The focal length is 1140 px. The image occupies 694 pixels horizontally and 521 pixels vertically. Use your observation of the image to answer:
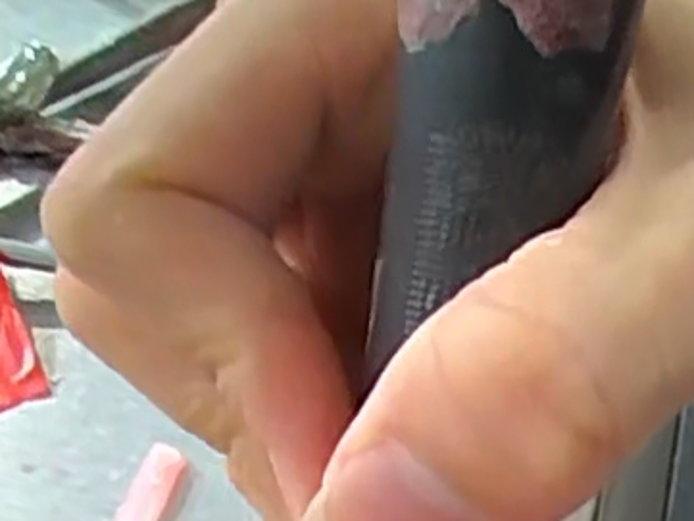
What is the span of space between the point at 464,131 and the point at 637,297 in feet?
0.075

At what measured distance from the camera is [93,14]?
33.4cm

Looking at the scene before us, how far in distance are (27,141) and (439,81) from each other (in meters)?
0.188

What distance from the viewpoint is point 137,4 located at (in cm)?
33.6

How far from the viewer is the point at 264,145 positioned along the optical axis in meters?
0.123

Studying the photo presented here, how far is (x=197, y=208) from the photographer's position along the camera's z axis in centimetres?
12.0

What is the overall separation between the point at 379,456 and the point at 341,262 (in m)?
0.047

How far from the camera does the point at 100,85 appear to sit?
0.971ft

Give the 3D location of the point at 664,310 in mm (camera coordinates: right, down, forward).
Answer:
(28, 4, 99)

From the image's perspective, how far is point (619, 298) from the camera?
9.9 cm

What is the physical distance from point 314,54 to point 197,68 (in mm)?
12

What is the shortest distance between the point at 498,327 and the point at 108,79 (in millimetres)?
217

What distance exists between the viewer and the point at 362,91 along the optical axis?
0.413 ft

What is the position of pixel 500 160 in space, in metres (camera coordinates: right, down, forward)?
(0.015, -0.009, 0.108)

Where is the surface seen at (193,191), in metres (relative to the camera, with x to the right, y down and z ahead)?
(-0.015, -0.007, 0.121)

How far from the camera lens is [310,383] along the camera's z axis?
0.384 feet

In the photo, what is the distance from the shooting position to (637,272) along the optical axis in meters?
0.101

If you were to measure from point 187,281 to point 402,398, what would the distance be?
0.089 feet
